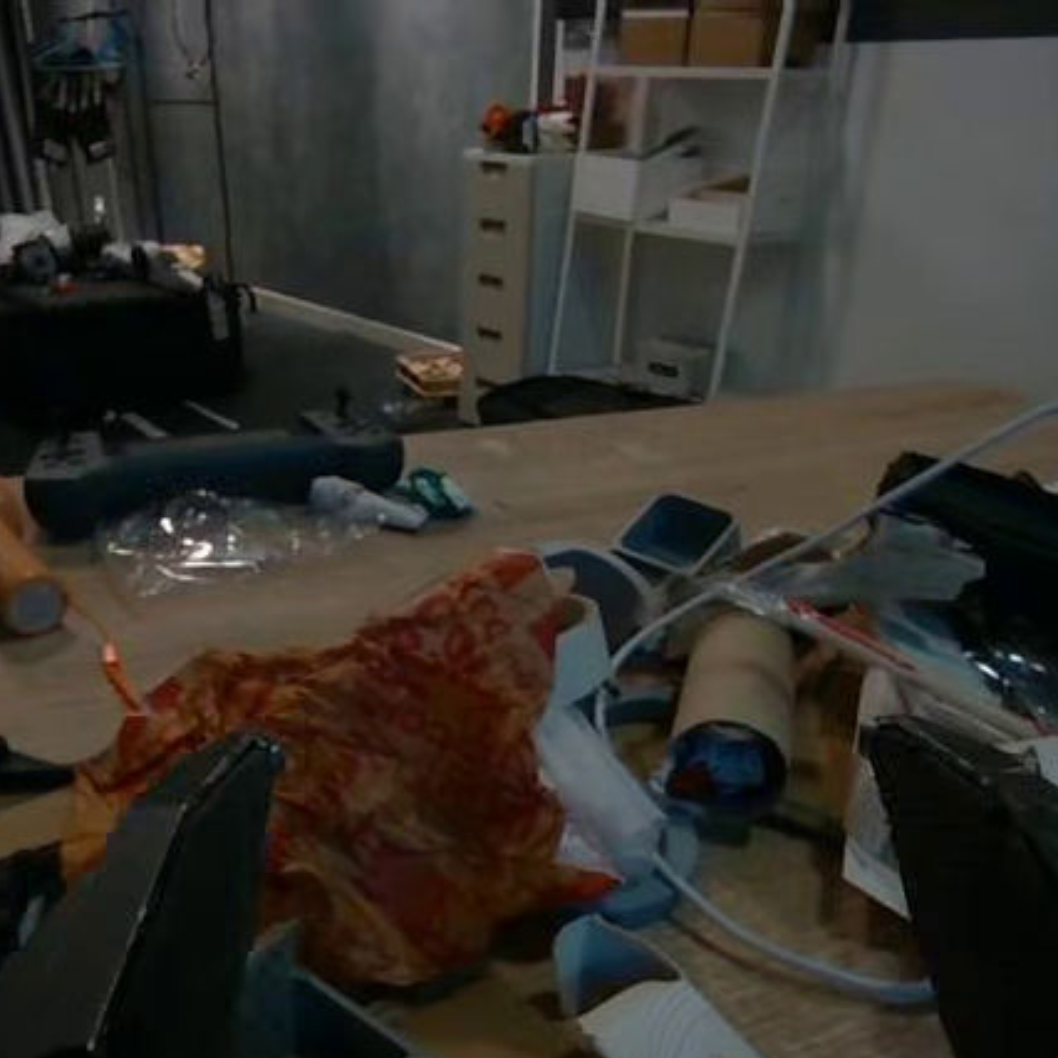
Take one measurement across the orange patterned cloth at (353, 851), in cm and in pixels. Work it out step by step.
Physical span ≈ 10.2 cm
Opposite edges: (287, 651), (398, 985)
Apparent span = √((398 - 287)² + (985 - 651)²) = 352 px
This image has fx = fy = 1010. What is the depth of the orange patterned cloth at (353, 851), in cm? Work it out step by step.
Distance from the camera = focal length × physical span / apparent span = 1010 × 10.2 / 352 = 29.3 cm
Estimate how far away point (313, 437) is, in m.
0.58
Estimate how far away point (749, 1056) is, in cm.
22.7
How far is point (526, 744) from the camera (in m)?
0.27
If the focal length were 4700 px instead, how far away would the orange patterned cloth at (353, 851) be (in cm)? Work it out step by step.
Distance from the camera = focal length × physical span / apparent span = 4700 × 10.2 / 352 = 136.2 cm
